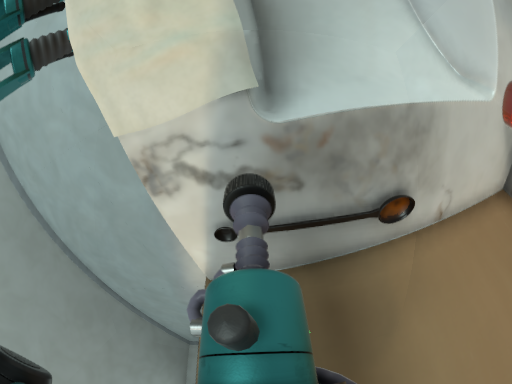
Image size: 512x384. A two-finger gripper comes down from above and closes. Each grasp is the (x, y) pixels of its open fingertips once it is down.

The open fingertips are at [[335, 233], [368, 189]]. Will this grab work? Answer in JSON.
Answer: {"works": true}

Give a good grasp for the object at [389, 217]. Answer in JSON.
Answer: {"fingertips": [[346, 223], [347, 201]]}

